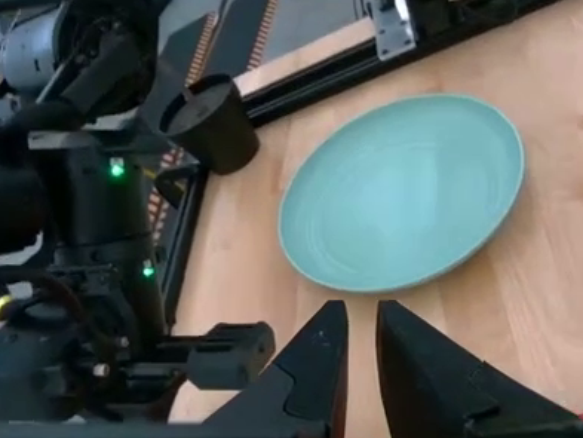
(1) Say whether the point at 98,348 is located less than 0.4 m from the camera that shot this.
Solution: yes
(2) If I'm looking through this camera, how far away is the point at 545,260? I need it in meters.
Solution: 0.368 m
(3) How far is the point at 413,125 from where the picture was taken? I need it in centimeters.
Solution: 52.5 cm
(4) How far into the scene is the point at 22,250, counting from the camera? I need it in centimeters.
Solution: 24.1 cm
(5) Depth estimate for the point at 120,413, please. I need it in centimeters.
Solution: 24.5 cm
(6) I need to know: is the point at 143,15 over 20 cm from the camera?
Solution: yes
